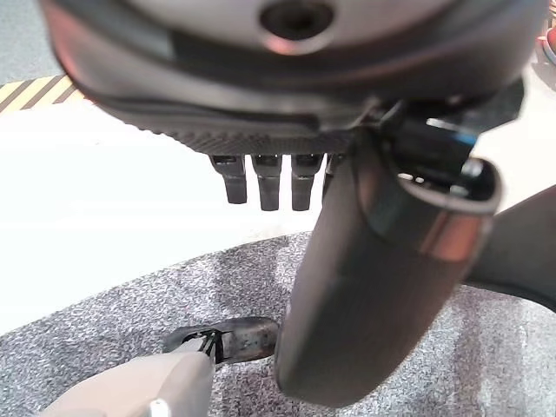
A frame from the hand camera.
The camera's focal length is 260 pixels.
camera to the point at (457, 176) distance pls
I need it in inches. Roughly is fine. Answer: 2
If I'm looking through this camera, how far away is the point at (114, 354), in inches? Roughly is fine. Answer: 16
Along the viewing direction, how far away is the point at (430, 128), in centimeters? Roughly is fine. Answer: 5
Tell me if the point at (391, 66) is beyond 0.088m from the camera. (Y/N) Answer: N.
